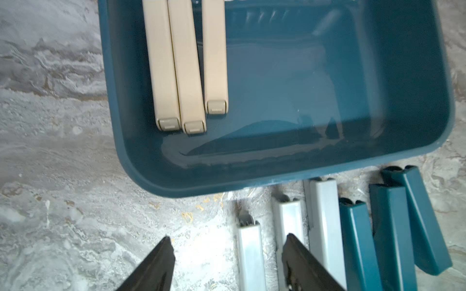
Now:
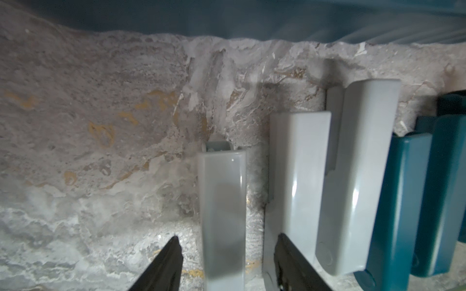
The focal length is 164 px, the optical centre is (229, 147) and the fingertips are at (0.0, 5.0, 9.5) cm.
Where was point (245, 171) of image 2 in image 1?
[260, 231]
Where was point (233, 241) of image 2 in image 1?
[256, 276]
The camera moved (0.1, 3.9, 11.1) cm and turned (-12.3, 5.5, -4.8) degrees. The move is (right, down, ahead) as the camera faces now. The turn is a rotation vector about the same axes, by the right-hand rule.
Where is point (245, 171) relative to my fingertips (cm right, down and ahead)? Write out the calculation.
In image 1: (260, 231)
Lens distortion: small, but non-square pixels can throw off triangulation
Depth ~ 9.1 cm
Right of the camera = (x - centre x) * depth / focal length = (245 - 229) * 9.1 / 164 = 0.9 cm
Down from the camera = (y - centre y) * depth / focal length = (171 - 147) * 9.1 / 164 = 1.3 cm
Offset = (right, down, depth) - fingertips = (0.9, 1.3, 9.1) - (0.0, 5.0, 9.5) = (0.9, -3.7, -0.4) cm
Between the fingers? no
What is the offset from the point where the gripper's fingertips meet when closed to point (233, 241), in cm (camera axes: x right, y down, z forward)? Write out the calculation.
In image 1: (256, 276)
Lens distortion: small, but non-square pixels can throw off triangulation
Depth ~ 9.7 cm
Right of the camera ~ 0.2 cm
Down from the camera ~ 5.2 cm
Offset = (right, down, depth) - fingertips = (0.2, 5.2, 9.7) - (0.0, 5.0, 9.5) = (0.2, 0.2, 0.2) cm
Between the fingers? yes
